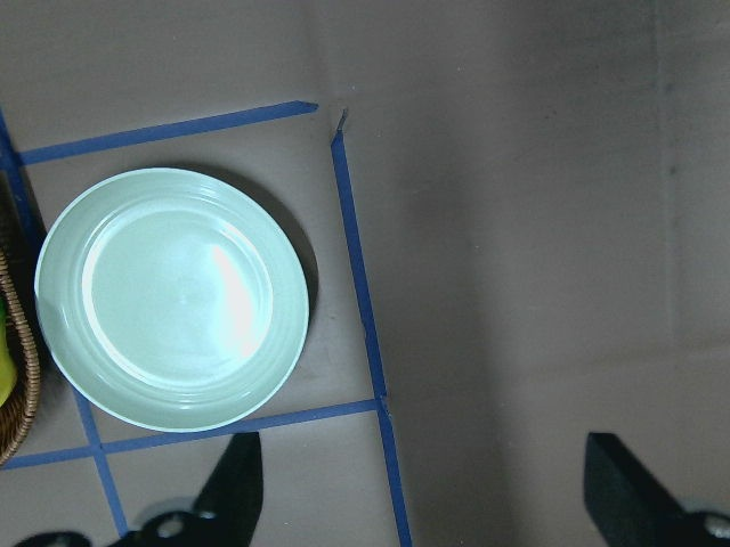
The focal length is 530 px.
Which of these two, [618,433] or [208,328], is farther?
[618,433]

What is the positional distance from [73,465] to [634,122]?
52.4 cm

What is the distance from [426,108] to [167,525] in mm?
336

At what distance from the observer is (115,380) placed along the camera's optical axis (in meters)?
0.414

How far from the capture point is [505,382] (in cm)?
43.7

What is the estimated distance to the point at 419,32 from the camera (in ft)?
1.219

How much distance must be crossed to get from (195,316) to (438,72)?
25.7 cm

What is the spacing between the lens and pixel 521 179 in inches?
15.67

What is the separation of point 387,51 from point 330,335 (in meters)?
0.216

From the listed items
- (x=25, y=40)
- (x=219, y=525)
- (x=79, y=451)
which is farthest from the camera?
(x=79, y=451)

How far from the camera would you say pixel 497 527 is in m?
0.470

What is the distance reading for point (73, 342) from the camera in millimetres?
402

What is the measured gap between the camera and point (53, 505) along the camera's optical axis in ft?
1.493

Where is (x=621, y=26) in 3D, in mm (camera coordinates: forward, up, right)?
(373, 174, 173)

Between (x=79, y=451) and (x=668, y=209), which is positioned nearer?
(x=668, y=209)

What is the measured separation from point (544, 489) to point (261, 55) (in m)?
0.419

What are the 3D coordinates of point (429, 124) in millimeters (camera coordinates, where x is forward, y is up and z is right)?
(387, 108, 39)

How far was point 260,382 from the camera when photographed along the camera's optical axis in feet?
1.365

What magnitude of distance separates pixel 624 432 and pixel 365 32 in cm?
38.1

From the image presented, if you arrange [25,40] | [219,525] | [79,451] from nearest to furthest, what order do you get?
[219,525] → [25,40] → [79,451]

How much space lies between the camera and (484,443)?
450 millimetres

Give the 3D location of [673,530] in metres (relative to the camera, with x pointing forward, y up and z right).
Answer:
(0.101, -0.049, 0.057)

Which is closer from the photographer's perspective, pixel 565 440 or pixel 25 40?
pixel 25 40
